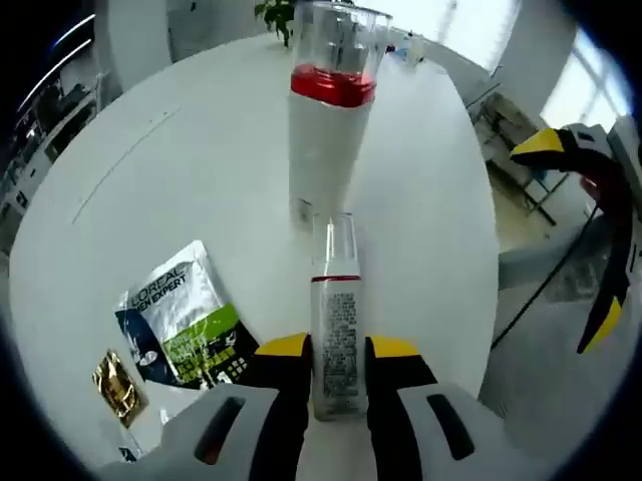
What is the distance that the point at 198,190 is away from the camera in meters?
0.194

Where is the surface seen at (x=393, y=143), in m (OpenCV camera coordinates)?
(0.099, -0.140, 0.276)

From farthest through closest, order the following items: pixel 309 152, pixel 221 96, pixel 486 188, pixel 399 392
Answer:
1. pixel 221 96
2. pixel 486 188
3. pixel 309 152
4. pixel 399 392

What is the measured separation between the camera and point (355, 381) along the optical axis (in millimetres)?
92

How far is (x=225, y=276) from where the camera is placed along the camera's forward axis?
159 mm

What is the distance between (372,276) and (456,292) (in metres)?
0.094

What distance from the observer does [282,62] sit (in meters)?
0.430

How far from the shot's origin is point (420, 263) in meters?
0.190

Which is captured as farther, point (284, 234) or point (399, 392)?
point (284, 234)

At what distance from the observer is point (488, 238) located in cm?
22.0

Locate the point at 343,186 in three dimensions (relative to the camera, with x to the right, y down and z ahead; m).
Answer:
(0.012, -0.036, 0.141)

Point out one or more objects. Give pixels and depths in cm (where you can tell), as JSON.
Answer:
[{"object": "tall red-collared bottle", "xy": [328, 120], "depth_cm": 9.0}, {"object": "small clear bottle", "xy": [335, 321]}, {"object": "counter", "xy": [150, 190], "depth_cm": 18.7}]

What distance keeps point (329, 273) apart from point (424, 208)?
0.167 m

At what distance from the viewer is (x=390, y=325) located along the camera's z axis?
15.9 centimetres

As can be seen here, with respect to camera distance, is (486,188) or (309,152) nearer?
(309,152)

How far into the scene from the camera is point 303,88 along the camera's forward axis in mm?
80

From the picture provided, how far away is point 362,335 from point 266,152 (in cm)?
22.0

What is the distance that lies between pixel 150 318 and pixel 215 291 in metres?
0.069
